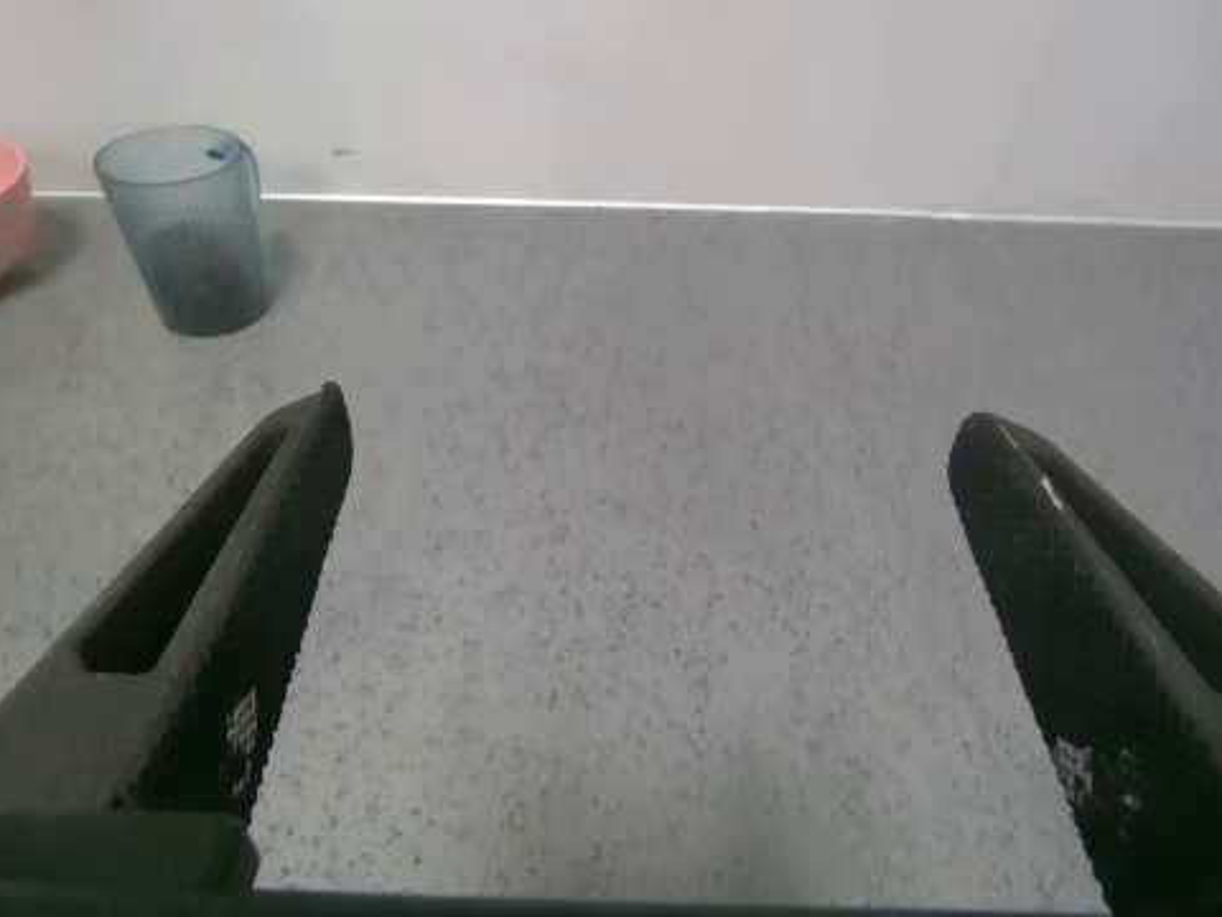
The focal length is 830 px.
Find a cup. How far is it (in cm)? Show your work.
Location: (189, 230)
Edge pixels: (161, 127), (234, 328)
Span in pixels = √((234 - 161)² + (328 - 127)²) = 214 px
Physical span ≈ 13.2 cm
Distance from the camera = focal length · physical span / span in pixels = 830 · 13.2 / 214 = 51.2 cm
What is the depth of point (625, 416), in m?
0.497
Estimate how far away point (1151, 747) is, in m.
0.079
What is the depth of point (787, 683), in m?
0.366
